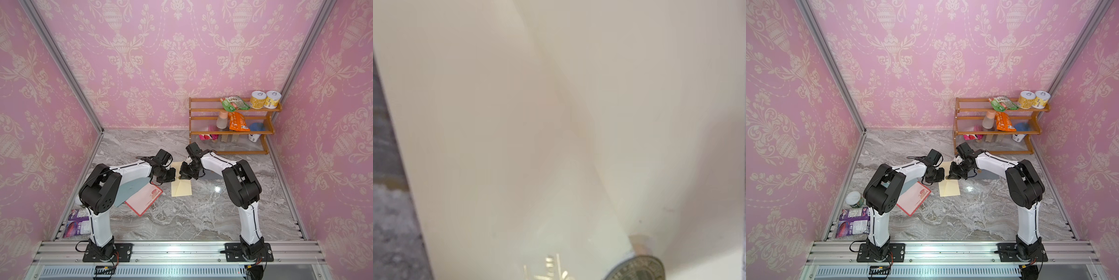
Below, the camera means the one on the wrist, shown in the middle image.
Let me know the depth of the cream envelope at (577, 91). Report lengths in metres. 0.090 metres.
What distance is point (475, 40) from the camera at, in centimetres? 7.7 centimetres.
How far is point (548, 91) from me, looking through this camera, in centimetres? 8.6 centimetres.
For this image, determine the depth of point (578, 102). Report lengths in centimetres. 9.1 centimetres.
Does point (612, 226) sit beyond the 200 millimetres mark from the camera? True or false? False.
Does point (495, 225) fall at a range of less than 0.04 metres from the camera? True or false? False.
